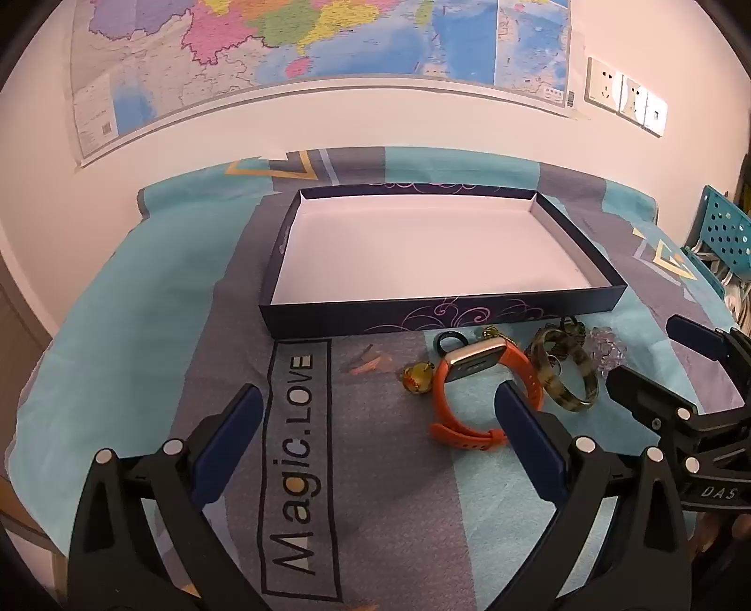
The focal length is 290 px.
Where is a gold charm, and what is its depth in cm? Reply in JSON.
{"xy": [417, 377], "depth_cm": 16.2}
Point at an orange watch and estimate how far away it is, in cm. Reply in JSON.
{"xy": [474, 376], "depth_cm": 17.0}
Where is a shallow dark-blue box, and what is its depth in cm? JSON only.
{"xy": [446, 313], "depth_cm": 18.4}
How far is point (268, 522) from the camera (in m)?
0.104
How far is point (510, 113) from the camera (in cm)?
33.8
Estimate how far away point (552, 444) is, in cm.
6.3
